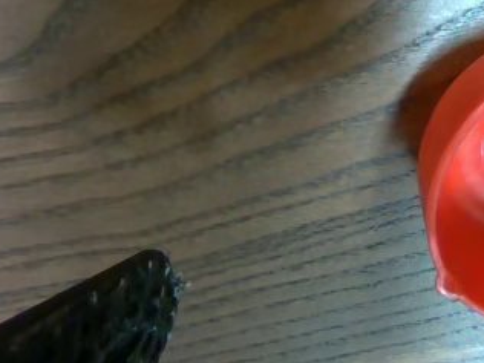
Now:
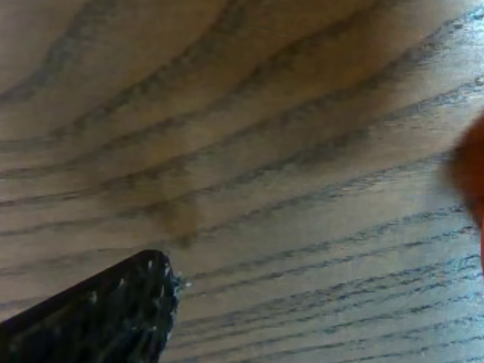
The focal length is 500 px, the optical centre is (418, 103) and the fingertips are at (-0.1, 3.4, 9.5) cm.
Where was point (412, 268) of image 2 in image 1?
[365, 208]
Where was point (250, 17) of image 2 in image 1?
out of view
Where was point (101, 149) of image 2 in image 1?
[93, 108]
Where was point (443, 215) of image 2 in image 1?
[390, 160]
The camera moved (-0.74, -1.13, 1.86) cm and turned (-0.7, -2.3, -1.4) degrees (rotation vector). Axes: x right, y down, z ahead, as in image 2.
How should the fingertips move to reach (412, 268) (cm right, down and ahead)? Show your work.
Same point in image 1: (365, 208)
Lens distortion: small
With the camera's turn undone = (365, 208) rotated by (0.7, 2.3, 1.4) degrees = (383, 200)
Parallax in y = 200 - 268 = -68 px
Pixels from centre = 200 - 103 = 97 px
Depth = (focal length × move down - pixels from centre × move ahead) / parallax = (500 × (-1.13) - 97 × 1.86) / (-68) = (-565 - 180.42) / (-68) = -745.42 / (-68) = 11.0 cm
Right of the camera = (x - centre x) × depth / focal length = (412 - 418) × 11.0 / 500 = -0.1 cm
Down from the camera = (y - centre y) × depth / focal length = (268 - 103) × 11.0 / 500 = 3.6 cm
Offset = (right, down, depth) - fingertips = (-0.1, 3.6, 11.0) - (-0.1, 3.4, 9.5) = (0.0, 0.2, 1.5) cm
If I closed now, would that point be between the fingertips? maybe
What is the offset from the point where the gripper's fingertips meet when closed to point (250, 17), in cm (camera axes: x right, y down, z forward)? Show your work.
Same point in image 1: out of view, so can't triangulate
Depth by eye ≈ 9.2 cm
Right of the camera = (x - centre x) × depth / focal length = (250 - 418) × 9.2 / 500 = -3.1 cm
Down from the camera = (y - centre y) × depth / focal length = (17 - 103) × 9.2 / 500 = -1.6 cm
Offset = (right, down, depth) - fingertips = (-3.1, -1.6, 9.2) - (-0.1, 3.4, 9.5) = (-3.0, -5.0, -0.3) cm
If I closed now, would that point be between the fingertips? no
